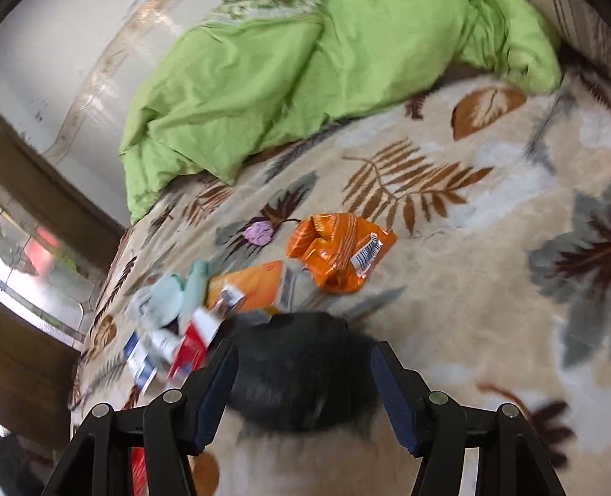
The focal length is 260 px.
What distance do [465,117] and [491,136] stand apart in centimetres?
5.8

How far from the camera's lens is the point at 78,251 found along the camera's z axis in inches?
30.46

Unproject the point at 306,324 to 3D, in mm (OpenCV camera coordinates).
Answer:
(1, 45, 149)

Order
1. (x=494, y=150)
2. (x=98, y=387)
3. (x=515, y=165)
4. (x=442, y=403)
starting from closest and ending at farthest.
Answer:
(x=442, y=403) → (x=515, y=165) → (x=494, y=150) → (x=98, y=387)

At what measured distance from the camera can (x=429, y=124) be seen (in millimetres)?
279

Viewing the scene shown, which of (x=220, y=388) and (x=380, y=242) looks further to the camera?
(x=380, y=242)

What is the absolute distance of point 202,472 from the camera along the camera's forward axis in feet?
0.49

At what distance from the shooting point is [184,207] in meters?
0.49

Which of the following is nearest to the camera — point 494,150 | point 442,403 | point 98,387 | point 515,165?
point 442,403

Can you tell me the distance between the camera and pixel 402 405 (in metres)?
0.07

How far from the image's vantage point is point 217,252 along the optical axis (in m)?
0.33

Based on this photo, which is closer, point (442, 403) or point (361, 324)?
point (442, 403)

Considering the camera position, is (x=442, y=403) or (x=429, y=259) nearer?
(x=442, y=403)

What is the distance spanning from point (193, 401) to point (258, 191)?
1.094 feet

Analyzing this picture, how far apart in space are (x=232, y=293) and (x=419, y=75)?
1.308ft

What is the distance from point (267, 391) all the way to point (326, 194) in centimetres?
21.9

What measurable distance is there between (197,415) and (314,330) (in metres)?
0.09

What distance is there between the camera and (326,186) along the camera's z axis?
300 millimetres

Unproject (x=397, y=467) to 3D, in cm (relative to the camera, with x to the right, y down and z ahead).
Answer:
(5.3, 12.3, 10.3)

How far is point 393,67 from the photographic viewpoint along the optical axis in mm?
313

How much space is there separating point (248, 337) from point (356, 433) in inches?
3.69

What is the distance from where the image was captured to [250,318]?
0.20 metres

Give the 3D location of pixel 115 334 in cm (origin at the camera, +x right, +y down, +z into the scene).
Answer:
(-35.6, 15.1, 37.4)
